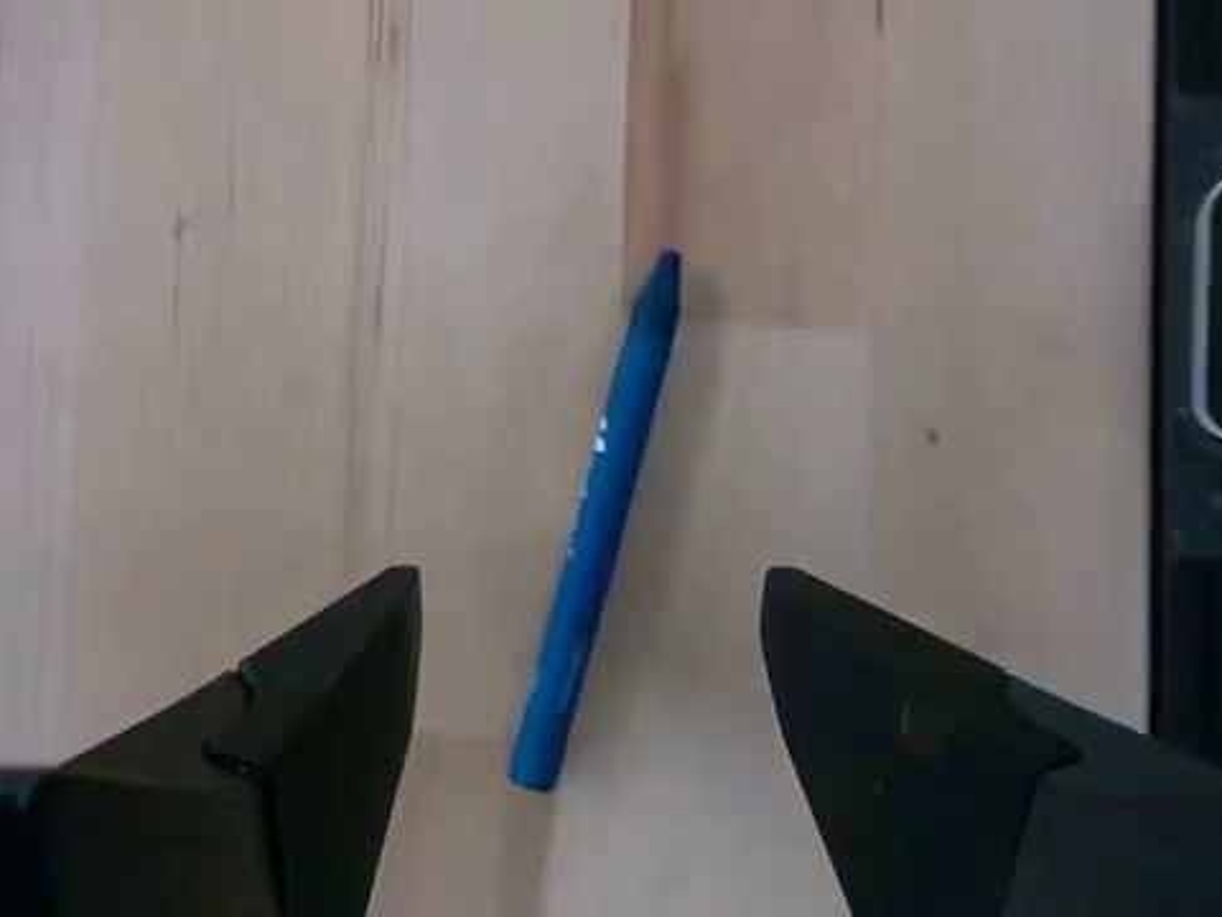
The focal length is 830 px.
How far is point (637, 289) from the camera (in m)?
0.139
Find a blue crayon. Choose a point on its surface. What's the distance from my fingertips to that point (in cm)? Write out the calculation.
Where the fingertips would meet: at (609, 610), depth ≈ 11.0 cm
Blue crayon: at (599, 520), depth ≈ 13.4 cm
Forward = object depth − fingertip depth = 13.4 − 11.0 = 2.4 cm
Right of the fingertips ≈ 0.1 cm
Down from the fingertips ≈ -1.0 cm
Distance = √(forward² + right² + down²) = √(2.4² + 0.1² + (-1.0)²) = 2.6 cm
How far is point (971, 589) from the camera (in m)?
0.142
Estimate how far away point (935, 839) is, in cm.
7.1
